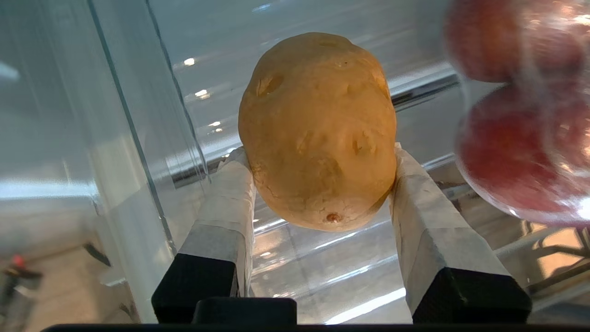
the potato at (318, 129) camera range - 0.105 m
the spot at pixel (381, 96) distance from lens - 0.115 m
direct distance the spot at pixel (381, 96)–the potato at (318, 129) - 0.031 m
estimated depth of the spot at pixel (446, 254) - 0.080 m
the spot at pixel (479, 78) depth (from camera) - 0.159 m
